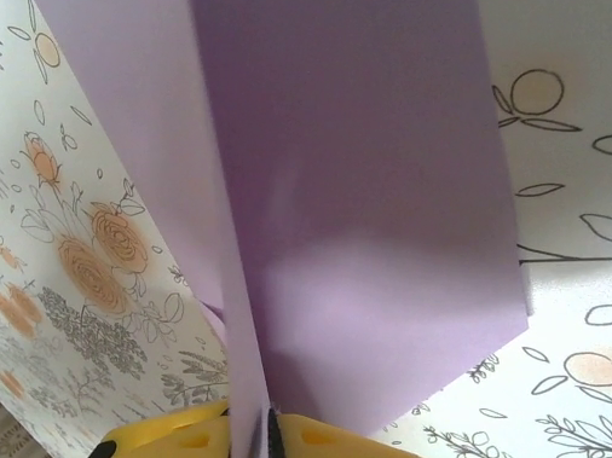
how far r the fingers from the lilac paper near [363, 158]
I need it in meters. 0.058 m
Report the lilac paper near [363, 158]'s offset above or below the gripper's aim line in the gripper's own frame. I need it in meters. up by 0.050 m
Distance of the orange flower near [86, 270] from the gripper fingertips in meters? 0.129 m
